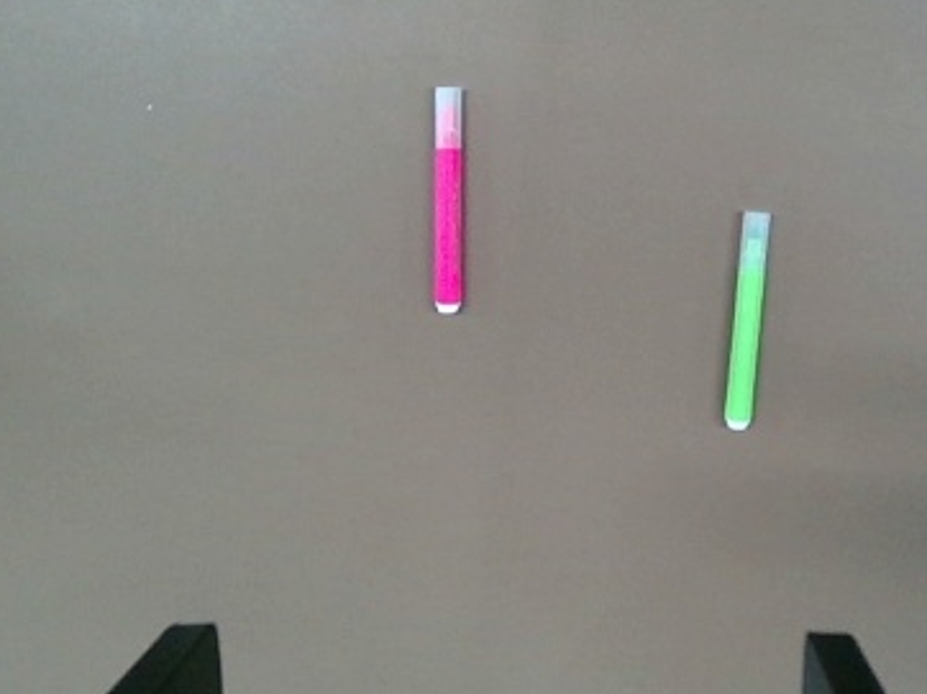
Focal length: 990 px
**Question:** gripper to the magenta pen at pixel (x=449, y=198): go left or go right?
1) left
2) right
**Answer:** 1

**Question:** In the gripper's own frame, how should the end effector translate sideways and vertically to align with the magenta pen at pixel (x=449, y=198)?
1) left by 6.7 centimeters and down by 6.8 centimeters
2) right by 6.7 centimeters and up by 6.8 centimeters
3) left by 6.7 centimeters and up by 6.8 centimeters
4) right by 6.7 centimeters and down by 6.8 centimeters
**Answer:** 3

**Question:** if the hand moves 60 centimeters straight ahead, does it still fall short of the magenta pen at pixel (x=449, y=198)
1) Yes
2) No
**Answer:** 2

